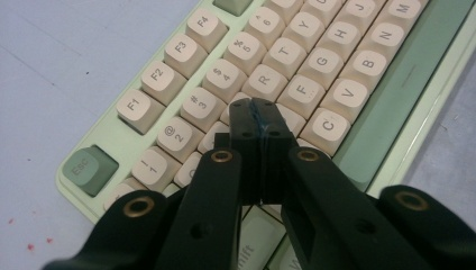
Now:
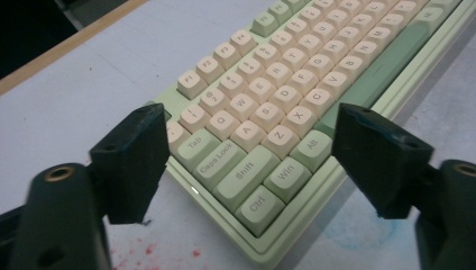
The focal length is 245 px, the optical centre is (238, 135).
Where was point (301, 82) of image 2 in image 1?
[303, 101]
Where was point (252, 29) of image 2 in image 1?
[216, 2]
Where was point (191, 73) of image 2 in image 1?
[135, 94]
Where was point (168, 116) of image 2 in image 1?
[114, 165]
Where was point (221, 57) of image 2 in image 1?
[178, 61]
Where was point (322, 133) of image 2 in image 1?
hidden
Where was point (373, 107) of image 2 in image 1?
[403, 133]
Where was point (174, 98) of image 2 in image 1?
[117, 133]
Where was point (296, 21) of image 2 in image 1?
out of view
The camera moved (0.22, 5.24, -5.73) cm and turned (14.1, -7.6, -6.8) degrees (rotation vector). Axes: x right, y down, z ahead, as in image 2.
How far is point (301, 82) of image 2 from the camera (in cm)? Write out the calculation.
In image 1: (303, 101)
Lens distortion: small
Without the rotation = (303, 101) rotated by (-14.1, 7.6, 6.8) degrees = (339, 172)
Shift in y = 172 - 82 = 90 px
Pixels from centre = 172 - 135 = 37 px
Depth = (focal length * move down - pixels from centre * move ahead) / shift = (245 * 5.24 - 37 * (-5.73)) / 90 = (1283.8 - (-212.01)) / 90 = 1495.81 / 90 = 16.6 cm
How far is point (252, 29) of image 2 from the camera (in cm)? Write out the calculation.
In image 1: (216, 2)
Lens distortion: small
Without the rotation = (216, 2) rotated by (-14.1, 7.6, 6.8) degrees = (260, 72)
Shift in y = 72 - 29 = 43 px
Pixels from centre = 72 - 135 = -63 px
Depth = (focal length * move down - pixels from centre * move ahead) / shift = (245 * 5.24 - (-63) * (-5.73)) / 43 = (1283.8 - 360.99) / 43 = 922.81 / 43 = 21.5 cm
